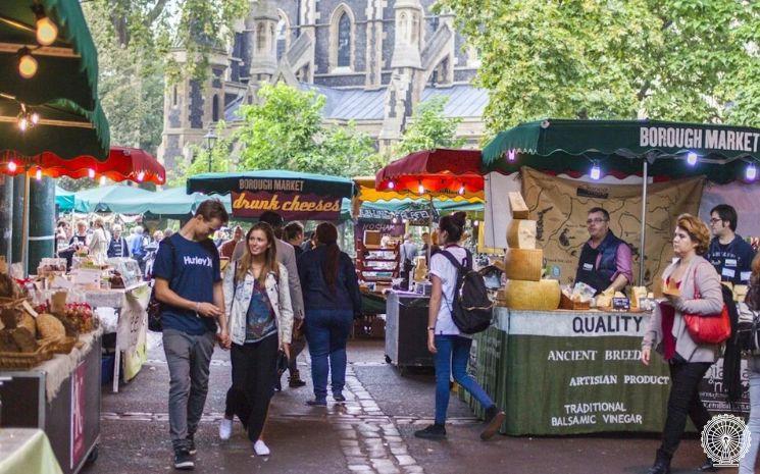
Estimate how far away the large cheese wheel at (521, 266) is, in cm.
984.4
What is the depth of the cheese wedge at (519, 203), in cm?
1015.6
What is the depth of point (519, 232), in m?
10.000
